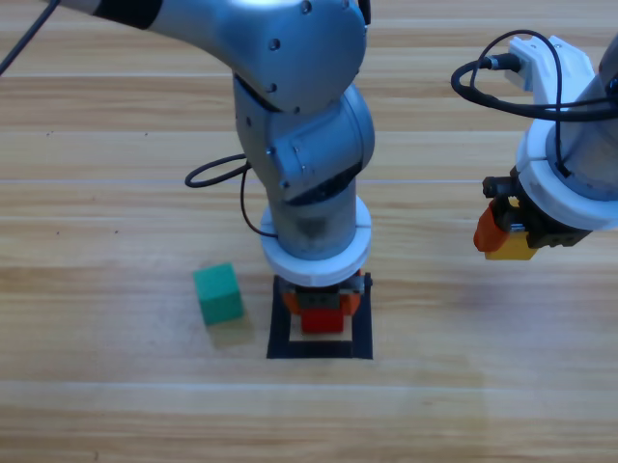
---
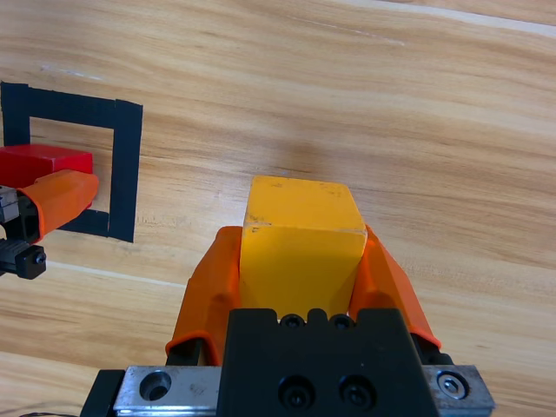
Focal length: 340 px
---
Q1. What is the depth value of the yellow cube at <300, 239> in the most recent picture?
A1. Approx. 11.8 cm.

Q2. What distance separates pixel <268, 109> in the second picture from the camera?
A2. Approx. 23.2 cm.

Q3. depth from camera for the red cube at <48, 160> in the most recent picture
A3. Approx. 19.8 cm.

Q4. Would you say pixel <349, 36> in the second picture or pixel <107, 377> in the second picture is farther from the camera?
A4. Pixel <349, 36> in the second picture.

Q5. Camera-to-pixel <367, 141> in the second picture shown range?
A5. Approx. 23.3 cm.

